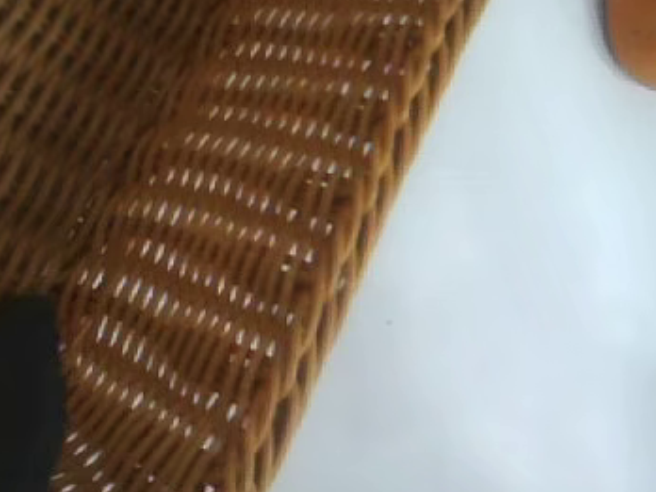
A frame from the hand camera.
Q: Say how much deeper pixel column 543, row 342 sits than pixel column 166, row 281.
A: 169 mm
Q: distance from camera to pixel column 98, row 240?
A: 281 mm
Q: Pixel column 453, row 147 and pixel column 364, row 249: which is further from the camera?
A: Pixel column 453, row 147
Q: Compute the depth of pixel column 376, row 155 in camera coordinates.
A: 240 mm
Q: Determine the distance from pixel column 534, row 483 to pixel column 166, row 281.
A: 242 mm
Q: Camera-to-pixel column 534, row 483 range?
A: 441 mm
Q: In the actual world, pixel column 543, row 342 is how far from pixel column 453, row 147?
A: 107 mm
